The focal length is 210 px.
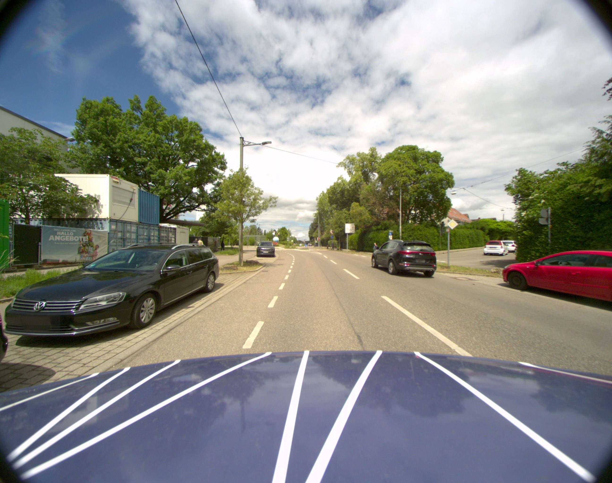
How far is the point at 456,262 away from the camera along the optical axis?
59.7 ft

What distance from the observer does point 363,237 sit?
119ft

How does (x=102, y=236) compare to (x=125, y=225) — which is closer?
(x=102, y=236)

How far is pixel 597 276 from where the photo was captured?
515cm

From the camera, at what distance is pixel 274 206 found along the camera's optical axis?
13.0m

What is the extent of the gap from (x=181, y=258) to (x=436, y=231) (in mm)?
32220

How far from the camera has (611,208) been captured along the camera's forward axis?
26.7 ft

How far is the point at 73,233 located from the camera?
11549mm

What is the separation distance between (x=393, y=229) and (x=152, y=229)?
2690cm

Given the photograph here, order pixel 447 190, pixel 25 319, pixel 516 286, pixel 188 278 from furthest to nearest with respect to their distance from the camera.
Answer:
pixel 447 190 > pixel 516 286 > pixel 188 278 > pixel 25 319

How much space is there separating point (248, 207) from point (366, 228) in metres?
26.8

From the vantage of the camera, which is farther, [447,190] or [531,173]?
[447,190]

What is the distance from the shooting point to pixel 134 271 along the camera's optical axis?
5.34 metres

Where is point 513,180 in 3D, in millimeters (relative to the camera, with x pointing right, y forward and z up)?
(12068, 12586, 3744)

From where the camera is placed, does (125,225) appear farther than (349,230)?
No

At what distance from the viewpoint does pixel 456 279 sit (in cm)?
994

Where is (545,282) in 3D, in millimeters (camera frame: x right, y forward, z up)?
(6941, 6252, -1119)

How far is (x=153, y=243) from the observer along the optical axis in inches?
702

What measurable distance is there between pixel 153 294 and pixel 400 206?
29.3 m

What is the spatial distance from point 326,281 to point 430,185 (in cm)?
2584

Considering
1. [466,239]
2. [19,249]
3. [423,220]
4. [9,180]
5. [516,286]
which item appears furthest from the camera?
[466,239]

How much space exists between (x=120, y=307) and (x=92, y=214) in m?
14.8

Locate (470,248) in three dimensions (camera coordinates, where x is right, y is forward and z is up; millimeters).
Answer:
(28634, 37623, -876)
